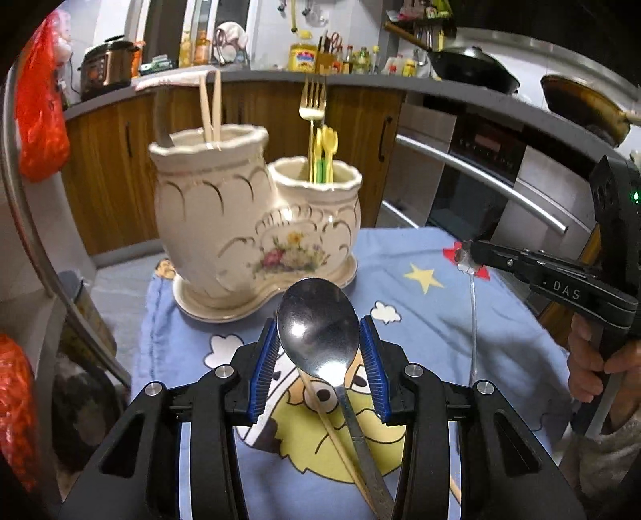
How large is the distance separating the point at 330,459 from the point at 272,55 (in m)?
1.639

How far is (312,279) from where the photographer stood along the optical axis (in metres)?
0.133

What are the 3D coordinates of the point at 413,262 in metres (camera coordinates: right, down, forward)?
(0.121, -0.003, 0.308)

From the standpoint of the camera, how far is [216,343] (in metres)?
0.188

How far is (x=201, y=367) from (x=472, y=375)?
23.7 centimetres

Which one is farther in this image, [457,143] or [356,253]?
[457,143]

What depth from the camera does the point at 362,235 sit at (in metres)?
0.342

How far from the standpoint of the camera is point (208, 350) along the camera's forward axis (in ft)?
0.596

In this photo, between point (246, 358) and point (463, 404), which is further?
point (246, 358)

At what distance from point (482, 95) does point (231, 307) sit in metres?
0.583

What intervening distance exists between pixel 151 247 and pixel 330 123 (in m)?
1.003

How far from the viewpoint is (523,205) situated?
0.336 m

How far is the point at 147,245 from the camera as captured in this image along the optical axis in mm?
959

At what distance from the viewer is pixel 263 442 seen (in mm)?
132

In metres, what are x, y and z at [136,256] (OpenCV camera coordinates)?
(-0.899, -0.039, 0.958)

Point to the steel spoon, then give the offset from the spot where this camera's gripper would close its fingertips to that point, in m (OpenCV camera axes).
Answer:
(319, 324), offset (-0.001, -0.005, -0.012)

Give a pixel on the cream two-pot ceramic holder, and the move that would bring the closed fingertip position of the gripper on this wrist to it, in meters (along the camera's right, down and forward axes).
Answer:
(240, 224), offset (-0.050, -0.060, 0.019)

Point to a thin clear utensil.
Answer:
(474, 316)

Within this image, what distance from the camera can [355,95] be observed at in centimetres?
74.3
